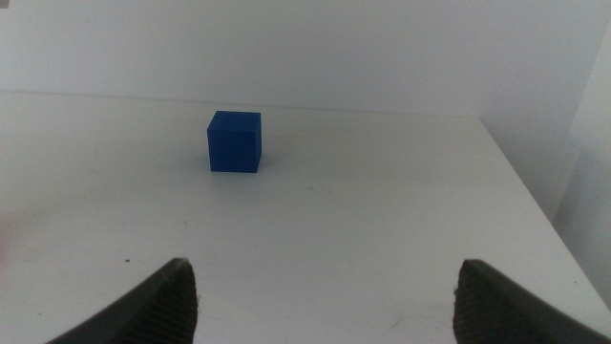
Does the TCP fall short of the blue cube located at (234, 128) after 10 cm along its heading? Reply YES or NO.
YES.

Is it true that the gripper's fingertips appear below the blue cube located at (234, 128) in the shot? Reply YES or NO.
YES.

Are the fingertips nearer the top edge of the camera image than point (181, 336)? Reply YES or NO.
YES.

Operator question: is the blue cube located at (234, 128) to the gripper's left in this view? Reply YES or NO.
YES.

